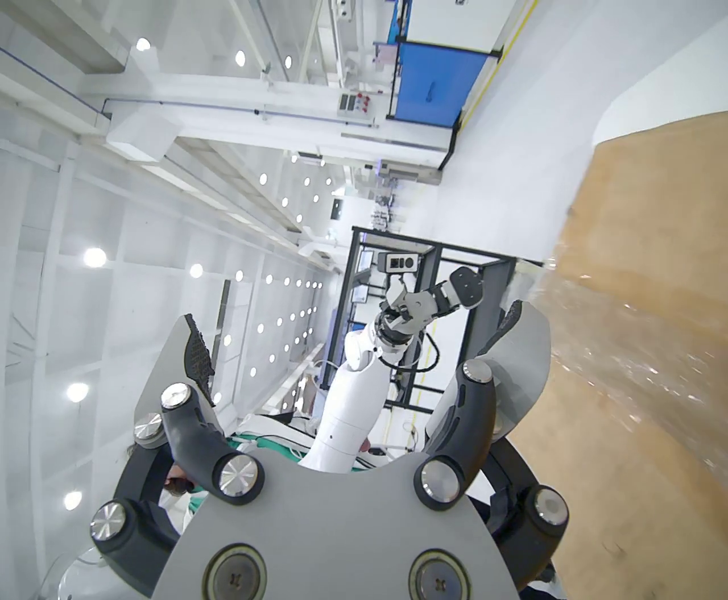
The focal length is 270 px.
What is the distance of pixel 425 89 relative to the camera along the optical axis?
137.55 inches

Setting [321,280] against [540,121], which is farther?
[321,280]

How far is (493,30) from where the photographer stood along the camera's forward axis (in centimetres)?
253.3

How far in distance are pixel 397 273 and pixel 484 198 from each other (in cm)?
264.3

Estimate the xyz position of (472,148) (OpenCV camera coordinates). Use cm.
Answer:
(151.5, -176.9, 329.9)

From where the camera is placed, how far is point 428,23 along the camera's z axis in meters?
2.61

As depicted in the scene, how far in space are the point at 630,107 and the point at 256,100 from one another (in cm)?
443.4

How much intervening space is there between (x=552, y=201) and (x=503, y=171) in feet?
3.05

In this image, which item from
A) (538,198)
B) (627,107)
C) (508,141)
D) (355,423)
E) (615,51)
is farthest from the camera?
(508,141)

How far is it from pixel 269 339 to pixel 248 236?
2350 mm

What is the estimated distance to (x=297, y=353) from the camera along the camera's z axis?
679.3cm

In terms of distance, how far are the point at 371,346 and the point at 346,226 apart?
577.9 centimetres

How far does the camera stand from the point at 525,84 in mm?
2022

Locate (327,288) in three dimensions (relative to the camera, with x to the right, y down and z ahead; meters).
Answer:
(-0.602, -0.027, 7.007)

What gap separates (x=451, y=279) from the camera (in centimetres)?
39.9

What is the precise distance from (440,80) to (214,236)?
13.709 feet

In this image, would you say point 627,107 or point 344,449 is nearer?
point 627,107

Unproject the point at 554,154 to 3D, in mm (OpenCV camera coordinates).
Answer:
(1225, -816, 1545)

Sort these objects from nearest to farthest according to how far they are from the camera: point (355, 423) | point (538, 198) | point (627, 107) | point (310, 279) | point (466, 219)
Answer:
point (627, 107), point (355, 423), point (538, 198), point (466, 219), point (310, 279)

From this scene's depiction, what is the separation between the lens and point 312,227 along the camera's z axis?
6.32m

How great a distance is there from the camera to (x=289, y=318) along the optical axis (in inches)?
264.49

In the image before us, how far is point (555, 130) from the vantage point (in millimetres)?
1553

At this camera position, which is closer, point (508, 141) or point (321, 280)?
point (508, 141)
